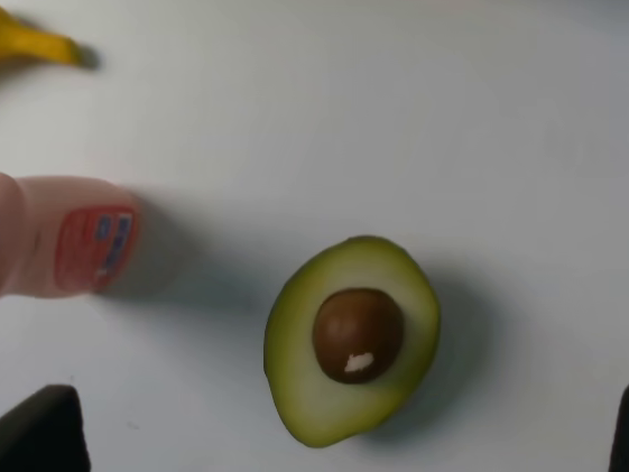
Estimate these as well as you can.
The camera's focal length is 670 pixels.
the point at (460,204) depth: 296 millimetres
the point at (36,204) depth estimate: 245 millimetres
line length the point at (569,224) to the point at (565,86): 59 millimetres
the point at (174,234) range from camera: 314 millimetres
